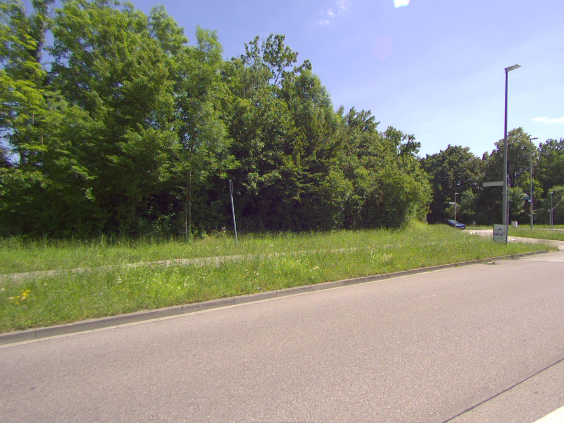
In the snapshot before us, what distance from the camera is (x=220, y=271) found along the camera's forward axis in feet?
27.1

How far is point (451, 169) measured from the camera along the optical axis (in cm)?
7540

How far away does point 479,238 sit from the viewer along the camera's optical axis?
16.2m

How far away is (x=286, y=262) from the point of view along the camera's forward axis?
8.72m

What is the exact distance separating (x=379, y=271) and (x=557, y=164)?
3065 inches

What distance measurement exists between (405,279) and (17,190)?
50.6ft

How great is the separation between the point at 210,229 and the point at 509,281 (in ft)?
46.9

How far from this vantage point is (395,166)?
28.3 metres

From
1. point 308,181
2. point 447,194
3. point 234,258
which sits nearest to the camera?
point 234,258

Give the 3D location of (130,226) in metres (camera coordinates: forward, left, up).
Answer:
(17.21, 7.44, -0.70)

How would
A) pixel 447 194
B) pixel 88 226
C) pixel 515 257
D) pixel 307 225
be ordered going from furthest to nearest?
pixel 447 194 → pixel 307 225 → pixel 88 226 → pixel 515 257

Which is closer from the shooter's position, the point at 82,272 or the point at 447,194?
the point at 82,272

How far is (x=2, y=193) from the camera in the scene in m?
14.8

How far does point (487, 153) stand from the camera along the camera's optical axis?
7562 cm

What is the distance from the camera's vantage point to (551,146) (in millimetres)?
66442

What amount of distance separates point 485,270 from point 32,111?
18.5m

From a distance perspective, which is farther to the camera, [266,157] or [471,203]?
[471,203]

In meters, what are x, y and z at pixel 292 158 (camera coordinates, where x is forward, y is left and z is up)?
(20.67, -0.64, 3.02)

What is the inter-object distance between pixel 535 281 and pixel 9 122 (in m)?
20.8

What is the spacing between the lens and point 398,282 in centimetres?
831

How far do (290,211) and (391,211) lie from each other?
963cm

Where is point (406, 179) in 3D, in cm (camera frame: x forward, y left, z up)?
(2384, -863, 212)

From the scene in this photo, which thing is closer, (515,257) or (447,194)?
(515,257)
